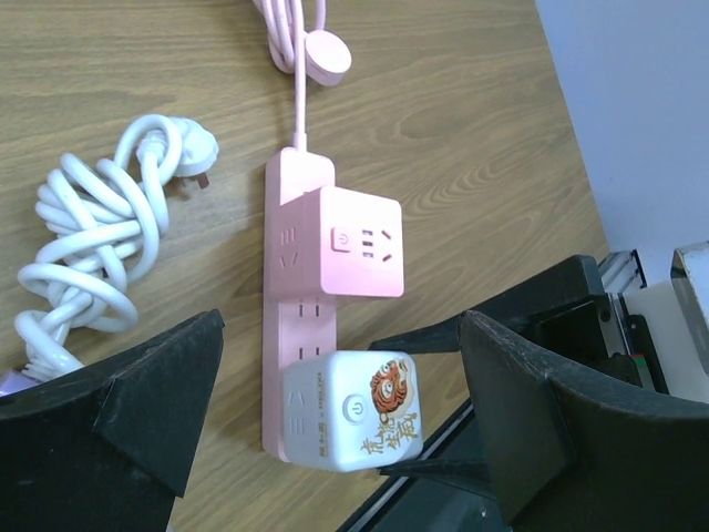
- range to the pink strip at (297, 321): 11.0 in
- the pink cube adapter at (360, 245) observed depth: 9.5 in
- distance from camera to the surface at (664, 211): 25.1 in
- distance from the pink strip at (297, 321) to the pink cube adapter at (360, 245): 2.8 in
